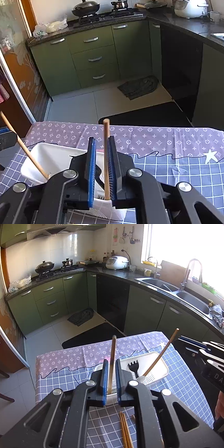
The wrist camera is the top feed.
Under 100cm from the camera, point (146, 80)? no
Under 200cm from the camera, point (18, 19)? yes
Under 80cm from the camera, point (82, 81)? no
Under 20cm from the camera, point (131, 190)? yes
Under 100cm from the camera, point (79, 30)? no
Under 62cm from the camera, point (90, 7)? no
